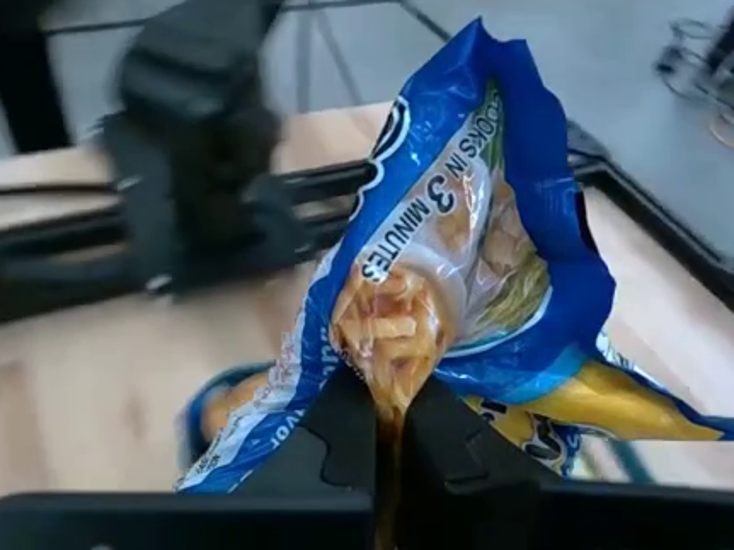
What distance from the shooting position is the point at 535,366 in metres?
0.121

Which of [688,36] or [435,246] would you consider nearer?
[435,246]

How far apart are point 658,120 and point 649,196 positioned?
265.1cm

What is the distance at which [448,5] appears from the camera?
3.314m

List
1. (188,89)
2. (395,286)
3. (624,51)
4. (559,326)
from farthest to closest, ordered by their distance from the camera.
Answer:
(624,51)
(188,89)
(559,326)
(395,286)

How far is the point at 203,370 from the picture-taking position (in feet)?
1.100

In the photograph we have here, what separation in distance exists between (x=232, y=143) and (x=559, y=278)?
0.233 metres

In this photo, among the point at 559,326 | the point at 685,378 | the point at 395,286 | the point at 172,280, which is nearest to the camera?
the point at 395,286

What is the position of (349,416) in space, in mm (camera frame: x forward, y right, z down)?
(78, -3, 20)

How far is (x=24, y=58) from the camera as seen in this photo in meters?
0.532

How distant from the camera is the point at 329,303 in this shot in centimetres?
10.2

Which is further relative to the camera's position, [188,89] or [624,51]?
[624,51]

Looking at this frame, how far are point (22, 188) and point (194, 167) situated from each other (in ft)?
0.563

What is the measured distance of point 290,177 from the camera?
452 mm

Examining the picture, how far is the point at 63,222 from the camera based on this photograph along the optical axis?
0.368m

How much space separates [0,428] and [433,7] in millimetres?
3416

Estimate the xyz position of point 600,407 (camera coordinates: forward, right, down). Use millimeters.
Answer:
(124, 50, 29)

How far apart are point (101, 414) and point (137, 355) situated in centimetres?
4.4

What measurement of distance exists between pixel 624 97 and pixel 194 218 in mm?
3055

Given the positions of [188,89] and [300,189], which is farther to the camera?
[300,189]

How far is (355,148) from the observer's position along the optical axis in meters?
0.506

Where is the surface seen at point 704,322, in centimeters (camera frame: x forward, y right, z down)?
(45.0, 26.1, 3.7)

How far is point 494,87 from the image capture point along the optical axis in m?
0.113
